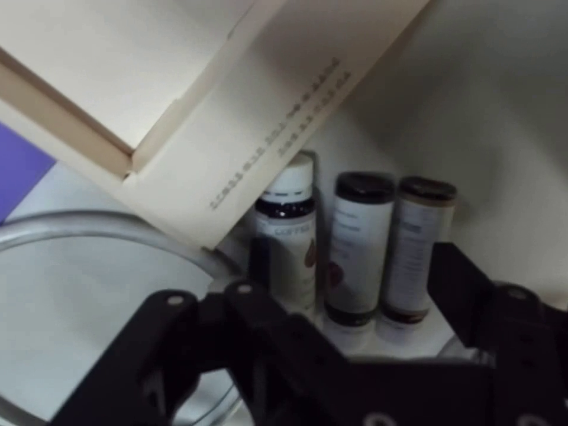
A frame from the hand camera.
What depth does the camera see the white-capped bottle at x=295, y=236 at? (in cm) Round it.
approximately 17 centimetres
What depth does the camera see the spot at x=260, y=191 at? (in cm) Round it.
approximately 15 centimetres
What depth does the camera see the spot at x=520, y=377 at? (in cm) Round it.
approximately 8 centimetres
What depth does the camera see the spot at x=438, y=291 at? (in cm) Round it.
approximately 16 centimetres
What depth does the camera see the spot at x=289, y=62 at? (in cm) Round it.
approximately 13 centimetres
